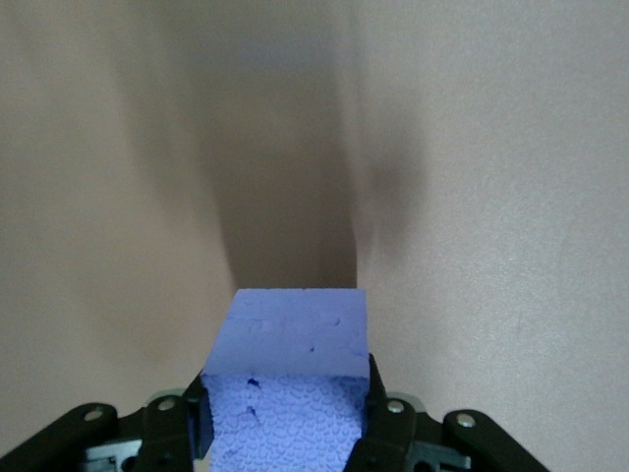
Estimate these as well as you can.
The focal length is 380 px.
The distance between the camera and the purple block at x=289, y=392 comes out to 12.0 centimetres.
The picture puts the spot at pixel x=144, y=278 at a depth of 22.8 centimetres.
Between the spot at pixel x=151, y=341 and the spot at pixel x=543, y=124, the one that comes first in depth is the spot at pixel x=543, y=124.
